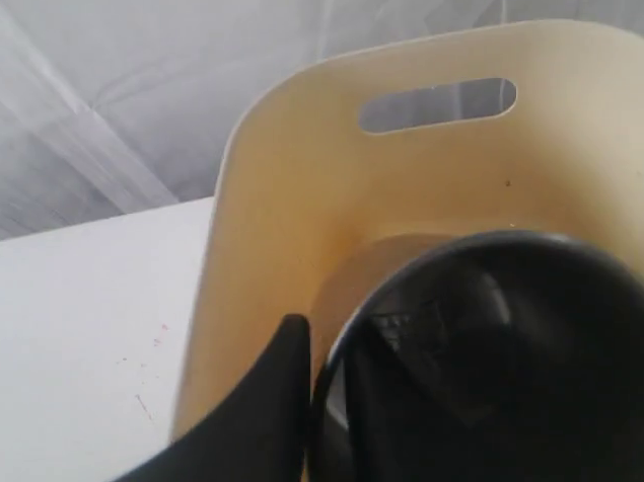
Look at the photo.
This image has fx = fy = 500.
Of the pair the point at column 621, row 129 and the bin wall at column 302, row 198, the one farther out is the bin wall at column 302, row 198.
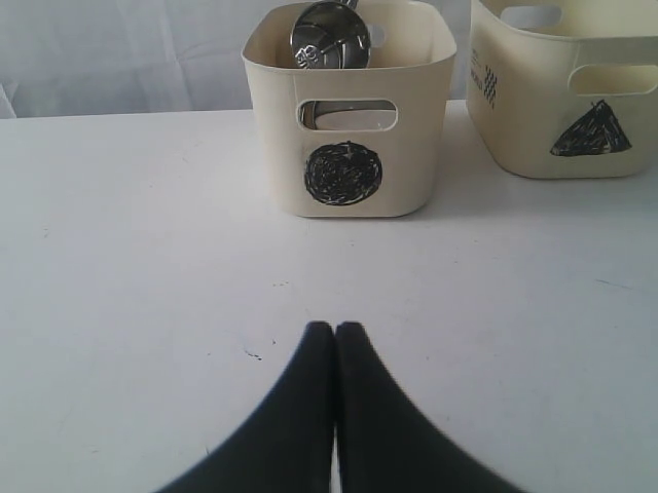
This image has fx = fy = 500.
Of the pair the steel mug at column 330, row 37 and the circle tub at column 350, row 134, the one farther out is the steel mug.
